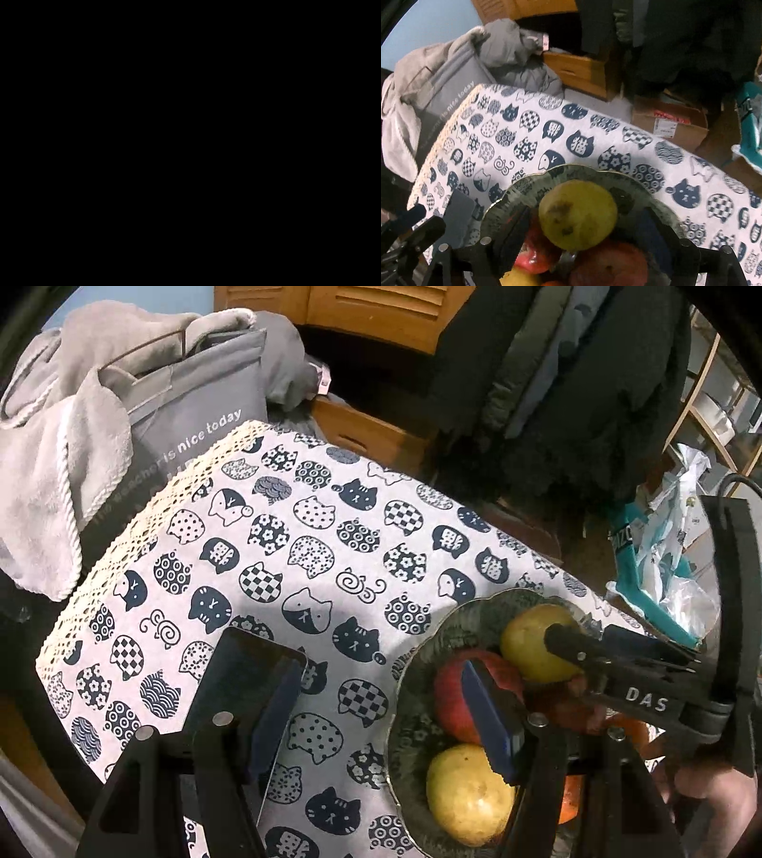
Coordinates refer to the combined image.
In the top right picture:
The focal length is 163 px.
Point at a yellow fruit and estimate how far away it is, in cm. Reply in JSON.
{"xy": [579, 214], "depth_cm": 10.9}
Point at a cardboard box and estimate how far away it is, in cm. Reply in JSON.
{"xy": [671, 122], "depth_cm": 44.6}
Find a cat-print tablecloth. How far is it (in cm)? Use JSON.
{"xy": [618, 143], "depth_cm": 20.4}
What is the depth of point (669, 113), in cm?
50.4
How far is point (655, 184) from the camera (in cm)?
18.5
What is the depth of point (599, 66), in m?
0.522
